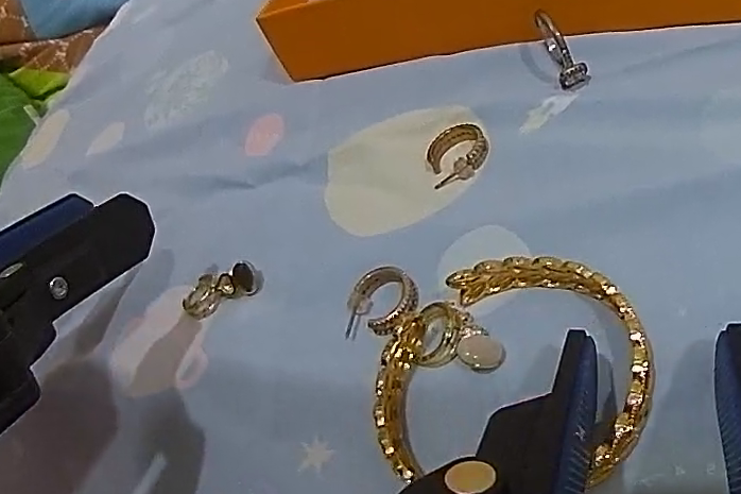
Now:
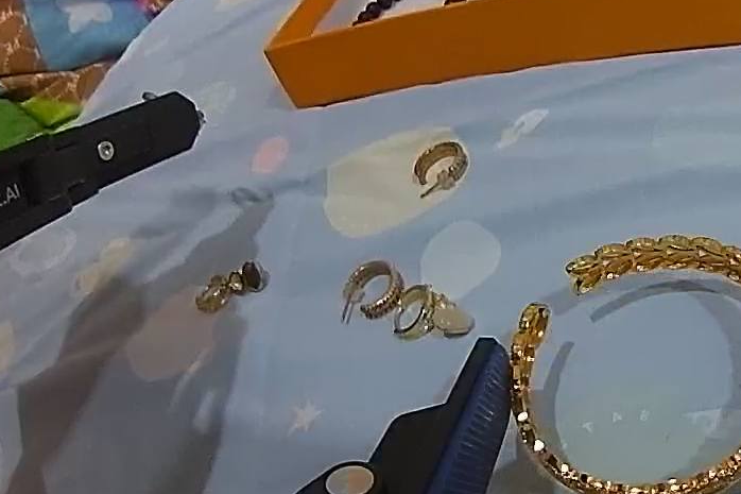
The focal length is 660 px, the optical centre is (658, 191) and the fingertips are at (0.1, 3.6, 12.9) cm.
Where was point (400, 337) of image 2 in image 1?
[420, 363]
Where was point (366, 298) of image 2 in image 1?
[374, 311]
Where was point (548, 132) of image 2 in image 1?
[580, 116]
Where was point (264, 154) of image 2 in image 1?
[258, 134]
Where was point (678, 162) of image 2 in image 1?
[731, 157]
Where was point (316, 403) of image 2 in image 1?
[327, 440]
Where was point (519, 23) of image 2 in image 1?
out of view
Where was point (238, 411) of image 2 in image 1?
[237, 443]
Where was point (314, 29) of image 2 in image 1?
out of view
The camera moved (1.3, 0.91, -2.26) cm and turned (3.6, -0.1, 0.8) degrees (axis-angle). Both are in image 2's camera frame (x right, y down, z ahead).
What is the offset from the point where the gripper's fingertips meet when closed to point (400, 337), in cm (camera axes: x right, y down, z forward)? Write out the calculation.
Same point in image 1: (420, 363)
Lens distortion: large, but it has little effect on this depth
With the camera's turn undone = (420, 363) rotated by (-3.6, 0.1, -0.8) degrees = (420, 411)
Disparity in y = 411 - 337 = 74 px
Pixels from centre = 411 - 191 = 220 px
Depth = (focal length * move down - pixels from centre * move ahead) / disparity = (660 * 0.91 - 220 * (-2.26)) / 74 = (600.6 - (-497.2)) / 74 = 1097.8 / 74 = 14.8 cm
Right of the camera ~ -6.3 cm
Down from the camera ~ 3.6 cm
From the fingertips = (right, down, depth) - fingertips = (-6.3, 3.6, 14.8) - (0.1, 3.6, 12.9) = (-6.4, 0.0, 1.9) cm
Between the fingers? no
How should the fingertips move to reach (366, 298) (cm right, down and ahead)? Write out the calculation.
Same point in image 1: (374, 311)
Lens distortion: large, but it has little effect on this depth
With the camera's turn undone = (374, 311) rotated by (-3.6, 0.1, -0.8) degrees = (373, 358)
Disparity in y = 358 - 298 = 60 px
Pixels from centre = 358 - 191 = 167 px
Depth = (focal length * move down - pixels from centre * move ahead) / disparity = (660 * 0.91 - 167 * (-2.26)) / 60 = (600.6 - (-377.42)) / 60 = 978.02 / 60 = 16.3 cm
Right of the camera ~ -7.8 cm
Down from the camera ~ 2.9 cm
From the fingertips = (right, down, depth) - fingertips = (-7.8, 2.9, 16.3) - (0.1, 3.6, 12.9) = (-7.9, -0.7, 3.4) cm
Between the fingers? no
